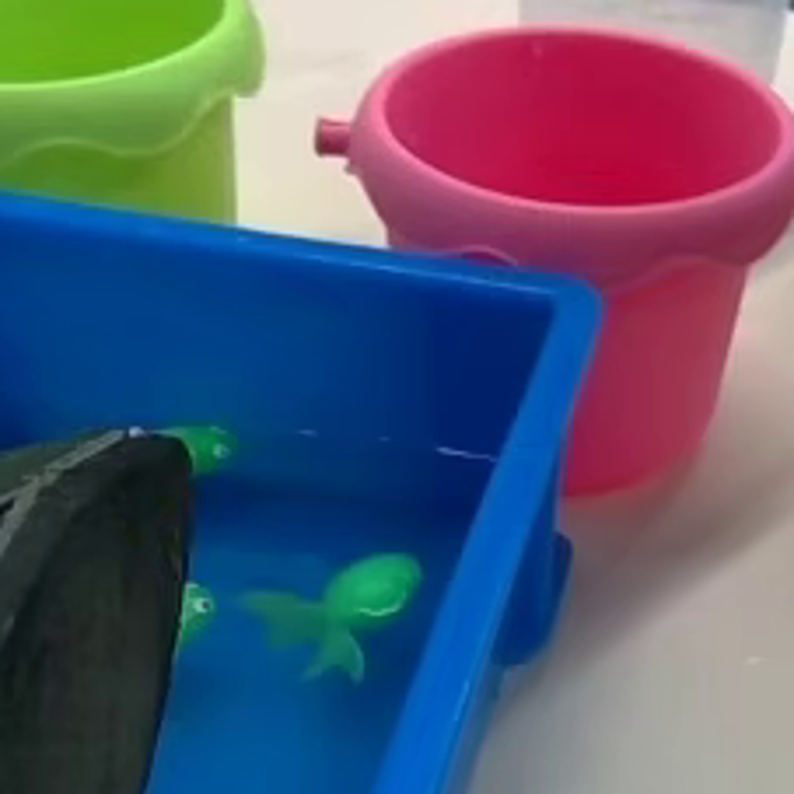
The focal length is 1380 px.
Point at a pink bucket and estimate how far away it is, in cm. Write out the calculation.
Pixel: (631, 166)
Opposite edges: (489, 33), (725, 354)
Size in pixels = √((725 - 489)² + (354 - 33)²) = 398 px
Actual size ≈ 11.2 cm
Distance from the camera = focal length · actual size / size in pixels = 1380 · 11.2 / 398 = 38.8 cm
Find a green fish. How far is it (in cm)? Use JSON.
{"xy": [369, 596], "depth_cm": 31.0}
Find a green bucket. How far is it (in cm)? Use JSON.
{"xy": [110, 113], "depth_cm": 34.2}
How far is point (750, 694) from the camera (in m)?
0.32
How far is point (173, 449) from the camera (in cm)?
9.2
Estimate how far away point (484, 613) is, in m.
0.23
